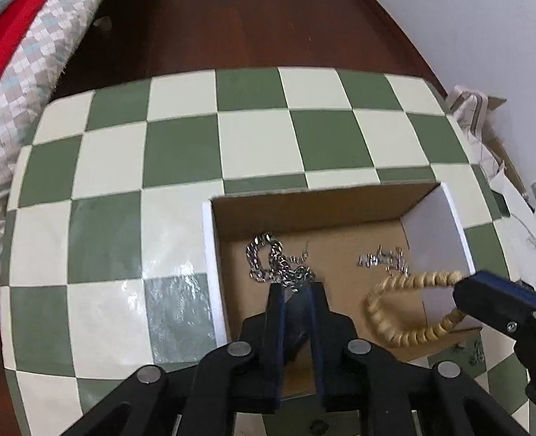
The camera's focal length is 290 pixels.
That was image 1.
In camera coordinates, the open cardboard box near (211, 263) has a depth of 158 mm.
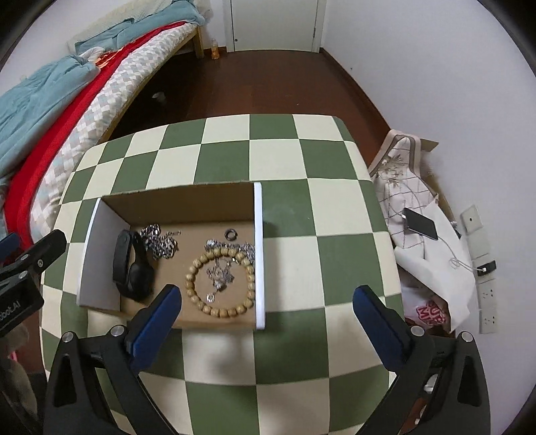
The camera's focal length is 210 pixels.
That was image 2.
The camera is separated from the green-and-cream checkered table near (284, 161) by 279 mm.
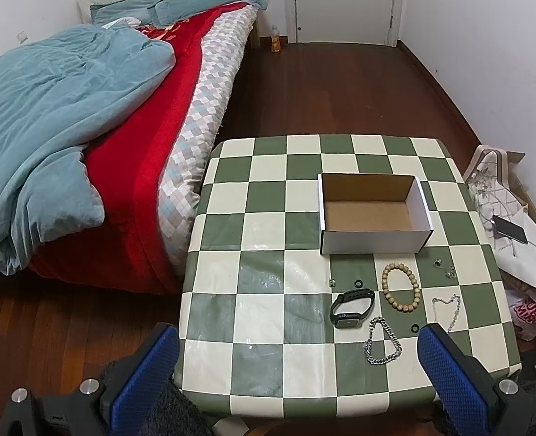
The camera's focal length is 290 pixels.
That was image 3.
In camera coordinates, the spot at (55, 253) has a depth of 647 mm.
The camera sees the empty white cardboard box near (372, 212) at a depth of 517 mm.
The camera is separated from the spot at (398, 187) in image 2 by 558 mm.
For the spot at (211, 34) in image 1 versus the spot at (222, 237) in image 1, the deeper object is the spot at (211, 34) in image 1.
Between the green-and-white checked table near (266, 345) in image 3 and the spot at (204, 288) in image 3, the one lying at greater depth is the spot at (204, 288) in image 3.
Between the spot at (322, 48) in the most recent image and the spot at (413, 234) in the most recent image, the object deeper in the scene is the spot at (322, 48) in the most recent image.
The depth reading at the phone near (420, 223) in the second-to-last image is 509 mm.
